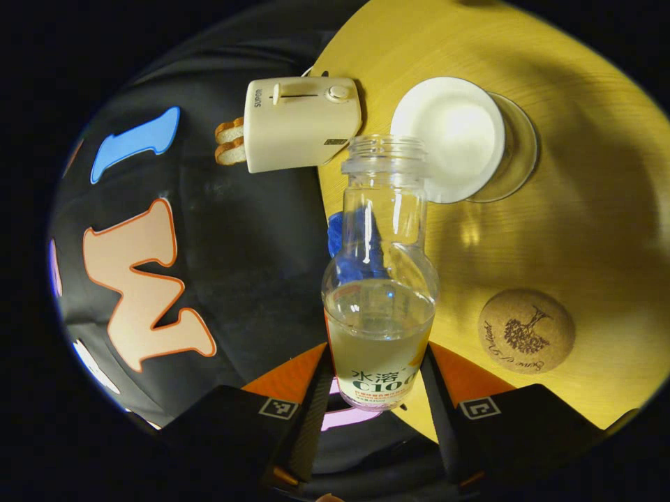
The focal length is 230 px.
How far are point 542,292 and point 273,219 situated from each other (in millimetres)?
468

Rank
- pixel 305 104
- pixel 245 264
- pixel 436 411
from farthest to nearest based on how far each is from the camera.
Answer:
pixel 245 264
pixel 305 104
pixel 436 411

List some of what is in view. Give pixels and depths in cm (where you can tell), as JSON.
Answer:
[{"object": "water bottle", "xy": [380, 278]}, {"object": "teacup", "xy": [448, 137], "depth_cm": 12.3}, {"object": "glass saucer", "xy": [516, 149]}, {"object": "cork coaster", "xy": [526, 330], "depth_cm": 10.6}]

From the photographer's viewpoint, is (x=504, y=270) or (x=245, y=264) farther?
(x=245, y=264)

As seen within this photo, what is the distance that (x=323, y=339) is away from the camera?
48.4cm

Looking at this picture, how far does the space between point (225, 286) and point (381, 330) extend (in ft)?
1.38

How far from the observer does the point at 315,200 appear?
1.605 ft

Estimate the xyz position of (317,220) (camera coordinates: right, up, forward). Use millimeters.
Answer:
(-41, 77, 496)

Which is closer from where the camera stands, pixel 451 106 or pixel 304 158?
pixel 451 106

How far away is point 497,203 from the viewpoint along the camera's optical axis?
0.12 meters

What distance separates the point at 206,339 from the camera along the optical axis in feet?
1.27

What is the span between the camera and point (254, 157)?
0.970 feet

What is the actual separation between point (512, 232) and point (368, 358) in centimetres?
12.9

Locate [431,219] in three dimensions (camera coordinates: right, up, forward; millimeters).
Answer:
(87, 34, 188)

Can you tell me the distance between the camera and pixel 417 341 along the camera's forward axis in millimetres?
92

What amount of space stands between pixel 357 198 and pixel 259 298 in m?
0.42

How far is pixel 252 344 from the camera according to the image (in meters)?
0.43

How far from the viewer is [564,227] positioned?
77mm
